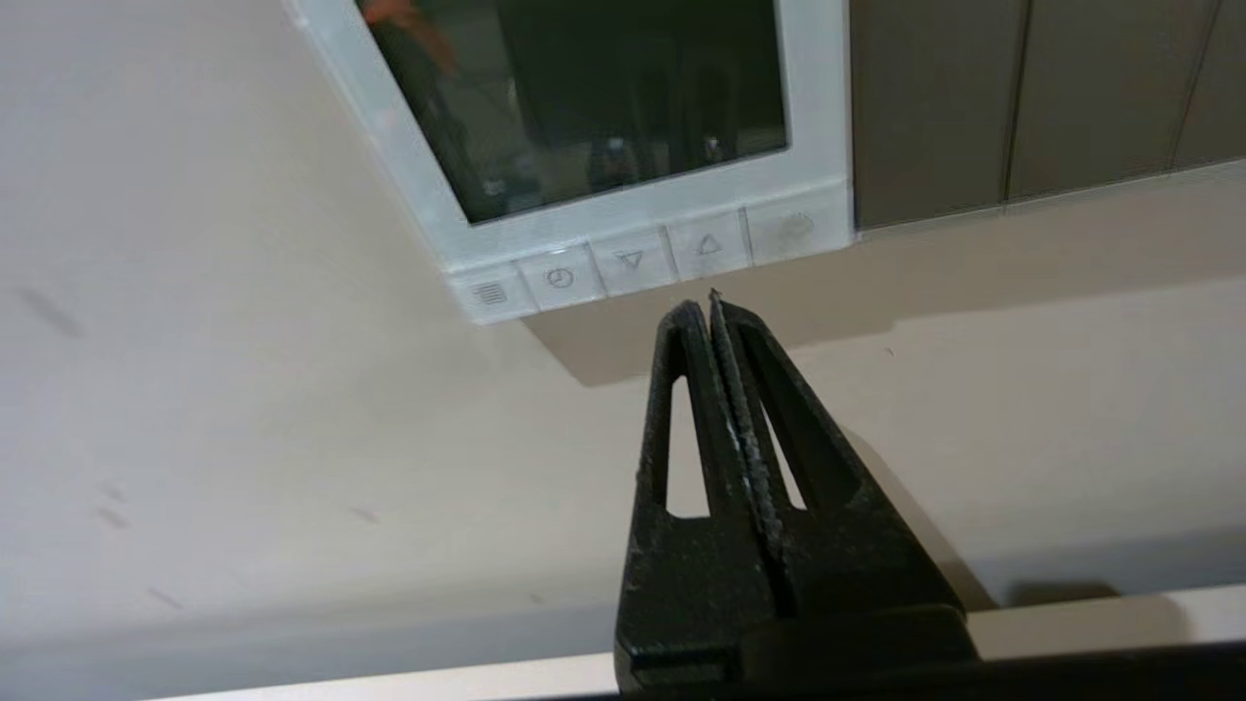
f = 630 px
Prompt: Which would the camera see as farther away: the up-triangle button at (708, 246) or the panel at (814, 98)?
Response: The up-triangle button

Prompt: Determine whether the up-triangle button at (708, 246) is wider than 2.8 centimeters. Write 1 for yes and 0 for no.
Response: 0

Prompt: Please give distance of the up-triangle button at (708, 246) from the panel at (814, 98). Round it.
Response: 3 centimeters

